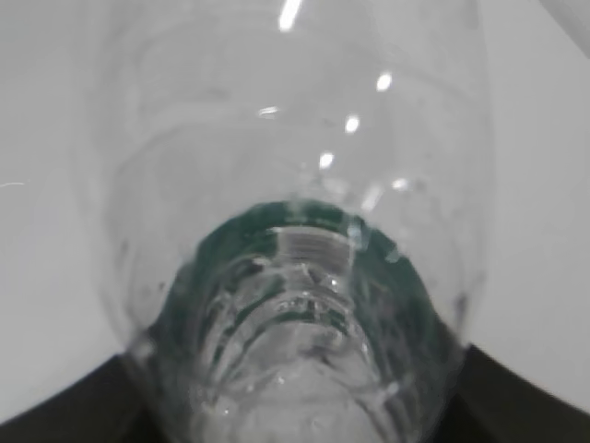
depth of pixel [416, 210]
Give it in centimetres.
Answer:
Pixel [416, 210] sits about 30.5 centimetres away.
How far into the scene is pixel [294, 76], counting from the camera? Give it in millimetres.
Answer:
It's 306 millimetres away.
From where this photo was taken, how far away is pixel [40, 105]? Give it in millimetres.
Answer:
Depth: 235 millimetres.
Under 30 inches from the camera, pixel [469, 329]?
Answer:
Yep.
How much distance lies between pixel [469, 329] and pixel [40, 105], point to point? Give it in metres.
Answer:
Close to 0.283 metres.
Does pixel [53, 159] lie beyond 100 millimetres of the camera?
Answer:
Yep.
